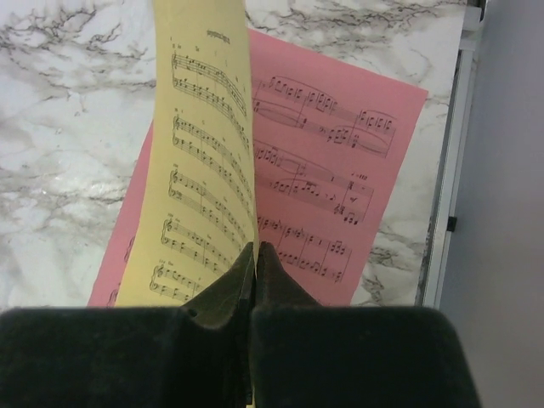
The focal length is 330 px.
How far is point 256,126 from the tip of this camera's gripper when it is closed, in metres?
0.16

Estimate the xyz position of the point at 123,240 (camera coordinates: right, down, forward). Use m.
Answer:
(-0.128, 0.029, 0.282)

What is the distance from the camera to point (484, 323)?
247 millimetres

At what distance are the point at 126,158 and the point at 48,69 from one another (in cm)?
10.3

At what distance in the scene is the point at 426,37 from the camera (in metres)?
0.28

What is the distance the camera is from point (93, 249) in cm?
28.3

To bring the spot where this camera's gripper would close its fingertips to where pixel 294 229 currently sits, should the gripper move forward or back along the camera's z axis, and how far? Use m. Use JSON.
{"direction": "forward", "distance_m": 0.131}

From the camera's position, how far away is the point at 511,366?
216 millimetres

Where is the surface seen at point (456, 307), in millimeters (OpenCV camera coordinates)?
(154, 85, 279)

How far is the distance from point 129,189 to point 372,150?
0.684 ft

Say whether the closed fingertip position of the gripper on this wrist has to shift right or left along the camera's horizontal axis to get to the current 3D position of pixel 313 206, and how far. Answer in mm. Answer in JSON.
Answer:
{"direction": "right", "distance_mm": 38}

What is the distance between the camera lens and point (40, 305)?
0.930 ft

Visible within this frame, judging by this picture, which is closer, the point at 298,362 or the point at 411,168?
the point at 298,362

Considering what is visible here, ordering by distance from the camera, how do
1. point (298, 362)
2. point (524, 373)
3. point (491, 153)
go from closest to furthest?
point (298, 362) < point (524, 373) < point (491, 153)

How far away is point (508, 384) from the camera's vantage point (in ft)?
0.71

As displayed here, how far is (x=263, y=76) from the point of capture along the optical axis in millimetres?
281

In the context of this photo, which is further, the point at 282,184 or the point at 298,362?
the point at 282,184

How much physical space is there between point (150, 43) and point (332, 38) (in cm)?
15.5

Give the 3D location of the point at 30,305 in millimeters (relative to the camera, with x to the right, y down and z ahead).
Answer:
(-211, 85, 284)

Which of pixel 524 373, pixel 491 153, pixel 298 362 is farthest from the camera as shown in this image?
pixel 491 153

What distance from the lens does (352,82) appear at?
0.918 ft

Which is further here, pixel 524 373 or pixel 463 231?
pixel 463 231

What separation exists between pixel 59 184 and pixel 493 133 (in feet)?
1.20

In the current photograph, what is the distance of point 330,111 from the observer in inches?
11.03

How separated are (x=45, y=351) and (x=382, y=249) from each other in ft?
0.90

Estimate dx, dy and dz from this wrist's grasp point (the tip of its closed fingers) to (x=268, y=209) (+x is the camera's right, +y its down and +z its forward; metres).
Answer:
(0.000, -0.017, 0.132)

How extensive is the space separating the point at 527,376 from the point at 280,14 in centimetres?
31.7
